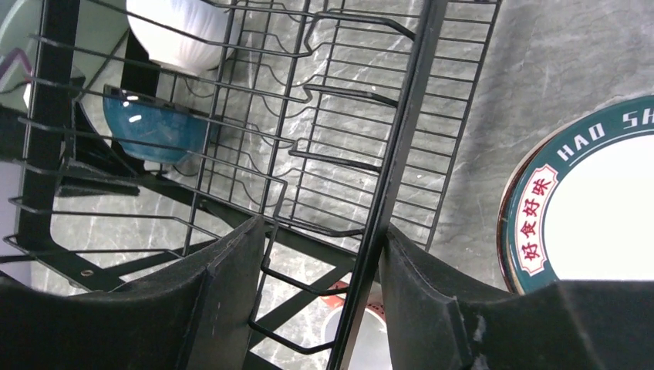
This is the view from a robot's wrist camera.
**Question:** Determine the vector, in mm, from the camera's origin to the smaller mug, with components along x right, y down, z forward.
**Answer:** [42, 188, 365]

